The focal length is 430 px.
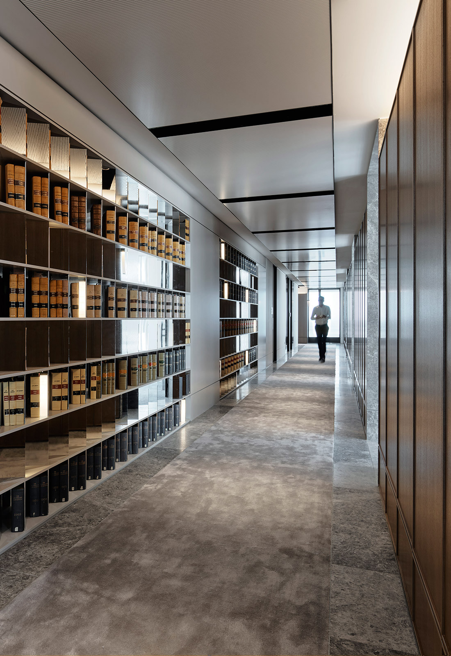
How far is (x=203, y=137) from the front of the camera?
3.86 meters

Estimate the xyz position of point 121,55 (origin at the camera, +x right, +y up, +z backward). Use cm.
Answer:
(-66, 172, -272)

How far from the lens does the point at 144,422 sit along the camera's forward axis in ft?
14.7

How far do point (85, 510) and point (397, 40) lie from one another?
369 cm

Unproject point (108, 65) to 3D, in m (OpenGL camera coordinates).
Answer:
(-0.77, 1.72, -2.83)

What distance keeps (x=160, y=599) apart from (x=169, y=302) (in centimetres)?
346

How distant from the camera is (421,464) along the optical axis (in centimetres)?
162

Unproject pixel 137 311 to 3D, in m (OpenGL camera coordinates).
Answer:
(-0.87, 0.16, -4.24)

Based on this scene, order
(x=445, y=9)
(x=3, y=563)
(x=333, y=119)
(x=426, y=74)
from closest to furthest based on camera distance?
(x=445, y=9) → (x=426, y=74) → (x=3, y=563) → (x=333, y=119)

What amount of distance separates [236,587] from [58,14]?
10.3 feet

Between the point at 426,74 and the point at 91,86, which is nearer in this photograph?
the point at 426,74

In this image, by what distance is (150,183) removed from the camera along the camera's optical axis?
4508 millimetres

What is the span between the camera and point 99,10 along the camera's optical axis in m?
2.29

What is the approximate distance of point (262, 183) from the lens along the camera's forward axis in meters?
5.27

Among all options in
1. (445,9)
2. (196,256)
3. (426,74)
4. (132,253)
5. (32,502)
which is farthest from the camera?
(196,256)

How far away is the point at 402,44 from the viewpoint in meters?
2.63

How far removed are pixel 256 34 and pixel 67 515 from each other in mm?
3292

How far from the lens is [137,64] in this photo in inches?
111

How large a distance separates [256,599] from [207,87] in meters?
3.17

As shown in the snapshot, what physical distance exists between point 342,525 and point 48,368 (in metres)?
2.23

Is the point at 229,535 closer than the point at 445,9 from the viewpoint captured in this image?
No

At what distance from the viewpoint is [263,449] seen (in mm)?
4465
